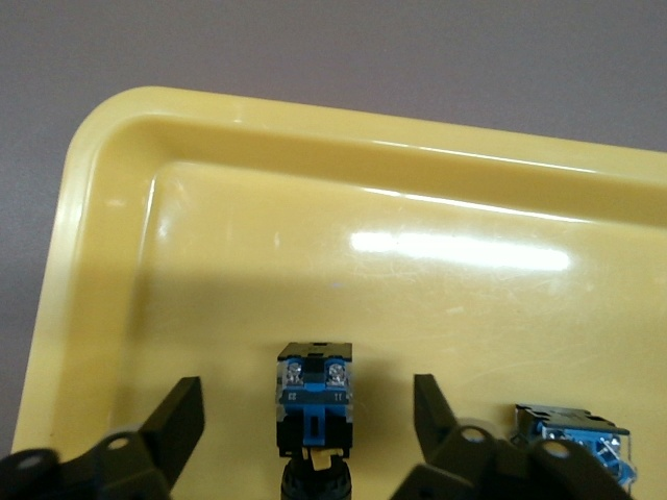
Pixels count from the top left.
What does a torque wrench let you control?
How tightly a fastener is turned
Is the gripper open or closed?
Open
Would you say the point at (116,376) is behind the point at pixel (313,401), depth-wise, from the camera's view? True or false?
True
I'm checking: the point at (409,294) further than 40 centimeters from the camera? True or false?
False
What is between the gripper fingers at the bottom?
A blue and black electrical switch part
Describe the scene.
A shiny yellow tray with rounded corners sits on a plain grey surface. Two blue and black electrical parts are in it, one near the bottom centre and one at the lower right. Black gripper fingers reach in from the bottom edge.
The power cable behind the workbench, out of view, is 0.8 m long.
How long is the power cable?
0.8 m
